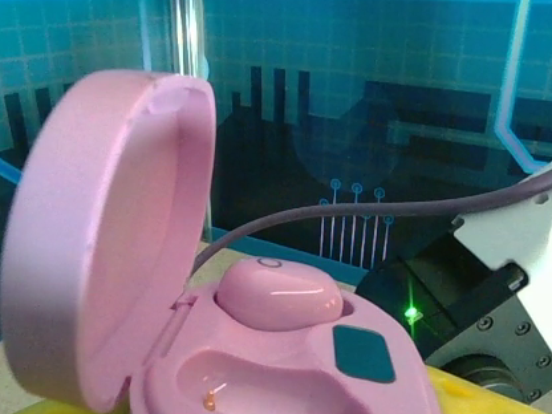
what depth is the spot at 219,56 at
The spot at 219,56 sits 850 mm from the camera.
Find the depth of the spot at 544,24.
The spot at 544,24 has a depth from the camera of 603 mm.
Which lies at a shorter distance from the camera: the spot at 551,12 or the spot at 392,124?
Comparing the spot at 551,12 with the spot at 392,124, the nearer to the camera is the spot at 551,12.
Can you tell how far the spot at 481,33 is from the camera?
Seen from the camera, the spot at 481,33 lies at a depth of 641 mm.
